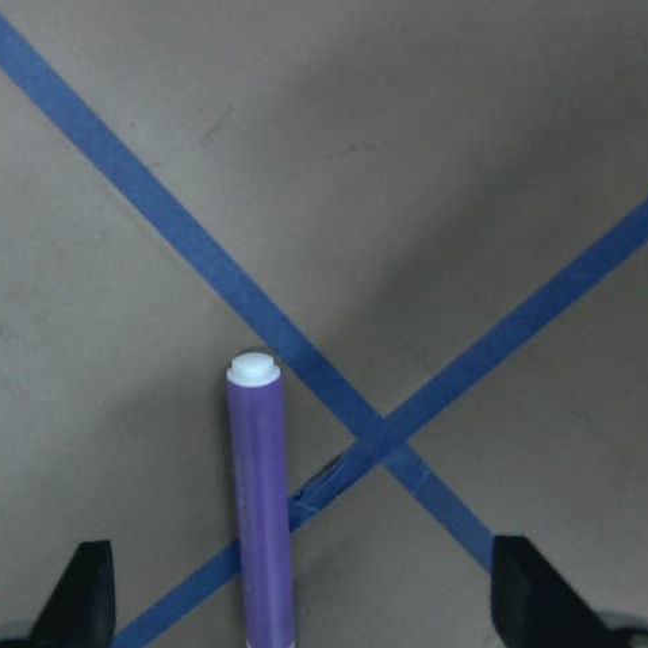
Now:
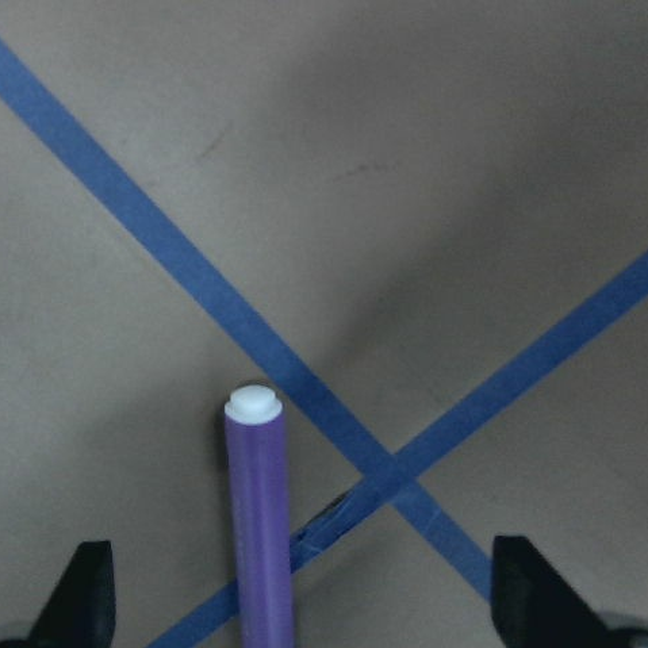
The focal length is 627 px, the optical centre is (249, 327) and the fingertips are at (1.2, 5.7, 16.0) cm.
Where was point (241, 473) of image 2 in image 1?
[243, 435]
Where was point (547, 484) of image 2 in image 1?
[529, 445]
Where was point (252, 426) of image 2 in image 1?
[252, 389]
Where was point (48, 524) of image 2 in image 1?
[60, 488]
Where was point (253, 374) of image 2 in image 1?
[253, 341]
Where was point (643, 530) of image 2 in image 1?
[620, 490]
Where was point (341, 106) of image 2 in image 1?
[333, 91]
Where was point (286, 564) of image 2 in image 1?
[285, 526]
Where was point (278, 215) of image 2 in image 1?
[274, 193]
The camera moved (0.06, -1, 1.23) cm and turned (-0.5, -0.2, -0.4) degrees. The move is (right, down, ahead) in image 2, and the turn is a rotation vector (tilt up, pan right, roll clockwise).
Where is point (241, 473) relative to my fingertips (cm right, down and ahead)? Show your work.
Match in image 1: (243, 435)
Lens distortion: small
Corrected for the turn = (243, 435) rotated by (0.5, 0.2, 0.4) degrees = (244, 429)
Disparity in y = 429 − 473 = -44 px
Pixels from centre = 429 − 327 = 102 px
Depth = (focal length × move down − pixels from centre × move ahead) / disparity = (627 × (-1) − 102 × 1.23) / (-44) = (-627 − 125.46) / (-44) = -752.46 / (-44) = 17.1 cm
Right of the camera = (x − centre x) × depth / focal length = (241 − 249) × 17.1 / 627 = -0.2 cm
Down from the camera = (y − centre y) × depth / focal length = (473 − 327) × 17.1 / 627 = 4.0 cm
From the fingertips = (right, down, depth) − fingertips = (-0.2, 4.0, 17.1) − (1.2, 5.7, 16.0) = (-1.4, -1.7, 1.1) cm
Between the fingers? maybe
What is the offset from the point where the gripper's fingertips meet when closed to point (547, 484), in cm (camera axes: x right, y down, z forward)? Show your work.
Match in image 1: (529, 445)
Lens distortion: small
Corrected for the turn = (529, 445) rotated by (0.5, 0.2, 0.4) degrees = (530, 441)
Disparity in y = 441 − 484 = -43 px
Pixels from centre = 441 − 327 = 114 px
Depth = (focal length × move down − pixels from centre × move ahead) / disparity = (627 × (-1) − 114 × 1.23) / (-43) = (-627 − 140.22) / (-43) = -767.22 / (-43) = 17.8 cm
Right of the camera = (x − centre x) × depth / focal length = (547 − 249) × 17.8 / 627 = 8.5 cm
Down from the camera = (y − centre y) × depth / focal length = (484 − 327) × 17.8 / 627 = 4.5 cm
From the fingertips = (right, down, depth) − fingertips = (8.5, 4.5, 17.8) − (1.2, 5.7, 16.0) = (7.3, -1.2, 1.8) cm
Between the fingers? no
